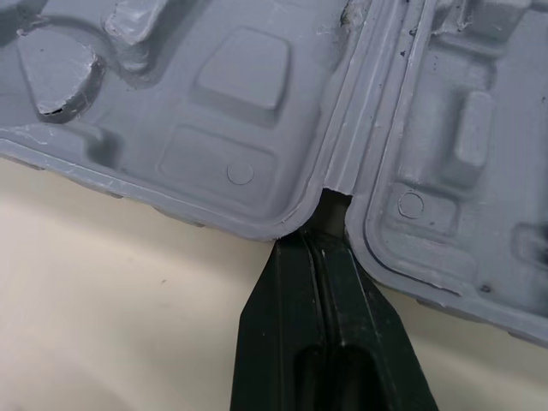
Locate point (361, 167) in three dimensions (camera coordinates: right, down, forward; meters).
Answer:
(0.021, -0.010, 0.083)

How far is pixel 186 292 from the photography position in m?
0.100

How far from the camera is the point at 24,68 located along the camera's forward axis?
3.88 inches

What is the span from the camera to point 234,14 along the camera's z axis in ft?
0.375

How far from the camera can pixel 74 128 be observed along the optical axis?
0.304 feet

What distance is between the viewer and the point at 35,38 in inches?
4.01

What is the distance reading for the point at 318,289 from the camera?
2.59 inches

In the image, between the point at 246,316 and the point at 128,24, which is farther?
the point at 128,24

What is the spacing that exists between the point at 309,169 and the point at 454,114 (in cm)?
5.2

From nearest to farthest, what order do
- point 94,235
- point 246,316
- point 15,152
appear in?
point 246,316, point 15,152, point 94,235

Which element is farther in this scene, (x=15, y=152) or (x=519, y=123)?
(x=519, y=123)

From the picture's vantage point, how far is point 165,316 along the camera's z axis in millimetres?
97

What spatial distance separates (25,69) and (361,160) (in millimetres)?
100

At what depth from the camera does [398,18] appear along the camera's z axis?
0.100 m

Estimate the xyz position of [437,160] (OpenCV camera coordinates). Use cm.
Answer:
(4.8, -1.4, 9.9)

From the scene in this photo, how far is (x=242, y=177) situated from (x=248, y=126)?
0.054ft

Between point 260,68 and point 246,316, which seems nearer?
point 246,316

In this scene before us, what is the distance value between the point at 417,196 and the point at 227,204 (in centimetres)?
5.4

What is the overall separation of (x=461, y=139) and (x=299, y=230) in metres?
0.057

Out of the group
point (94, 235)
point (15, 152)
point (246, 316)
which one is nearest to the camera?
point (246, 316)

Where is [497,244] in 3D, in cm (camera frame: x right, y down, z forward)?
(6.4, 1.1, 9.7)

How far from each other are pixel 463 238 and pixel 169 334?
88 millimetres

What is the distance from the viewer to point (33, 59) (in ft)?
0.324
